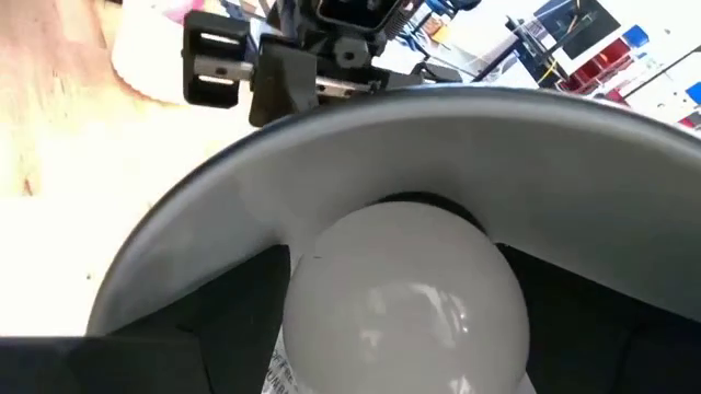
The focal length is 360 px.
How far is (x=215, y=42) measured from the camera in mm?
186

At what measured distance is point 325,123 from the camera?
6.8cm

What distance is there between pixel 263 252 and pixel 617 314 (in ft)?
0.267

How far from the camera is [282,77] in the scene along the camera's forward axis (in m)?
0.184

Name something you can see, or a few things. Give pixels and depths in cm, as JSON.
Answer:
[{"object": "lightbulb", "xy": [405, 296], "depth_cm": 7.2}]

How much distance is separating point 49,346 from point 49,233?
384 millimetres

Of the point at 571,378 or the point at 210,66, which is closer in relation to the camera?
the point at 571,378

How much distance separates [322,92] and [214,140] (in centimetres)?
33.6

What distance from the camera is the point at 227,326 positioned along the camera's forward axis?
6.7 cm

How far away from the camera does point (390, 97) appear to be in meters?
0.067

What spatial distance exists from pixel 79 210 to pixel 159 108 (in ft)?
0.598

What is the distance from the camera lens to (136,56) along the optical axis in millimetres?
431

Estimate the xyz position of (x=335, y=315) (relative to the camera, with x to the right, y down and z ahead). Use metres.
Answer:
(-0.005, 0.025, 0.075)

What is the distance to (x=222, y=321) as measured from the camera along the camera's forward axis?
65 mm

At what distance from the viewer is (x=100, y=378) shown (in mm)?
38

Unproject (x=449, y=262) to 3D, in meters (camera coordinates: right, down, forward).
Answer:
(0.019, 0.013, 0.074)

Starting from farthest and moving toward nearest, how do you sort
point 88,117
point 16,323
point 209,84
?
point 88,117, point 16,323, point 209,84

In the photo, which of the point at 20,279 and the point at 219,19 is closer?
the point at 219,19
